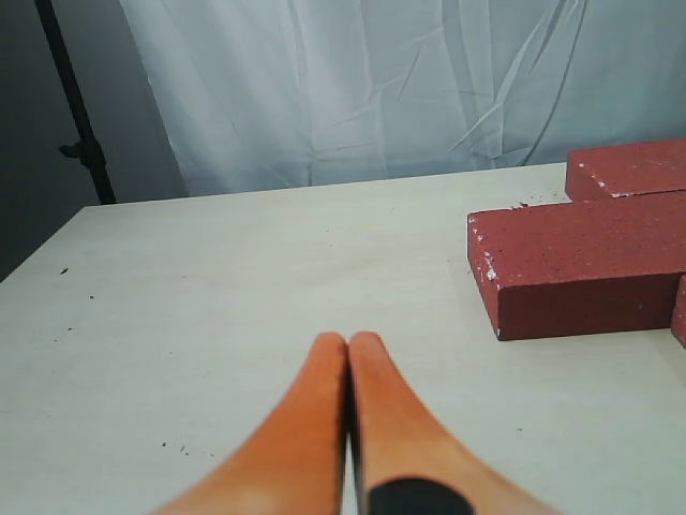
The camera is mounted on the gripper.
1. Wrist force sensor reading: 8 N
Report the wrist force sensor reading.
8 N
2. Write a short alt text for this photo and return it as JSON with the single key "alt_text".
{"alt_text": "Orange gripper fingers over a pale tabletop with dark red blocks on the right and a whitish sheet hanging behind."}
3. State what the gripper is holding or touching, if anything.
Nothing
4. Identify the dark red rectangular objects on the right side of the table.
They are brick-like blocks with chipped, dark red surfaces.
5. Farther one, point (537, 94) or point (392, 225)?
point (537, 94)
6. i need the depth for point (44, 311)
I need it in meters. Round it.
0.51
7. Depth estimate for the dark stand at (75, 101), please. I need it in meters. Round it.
0.71
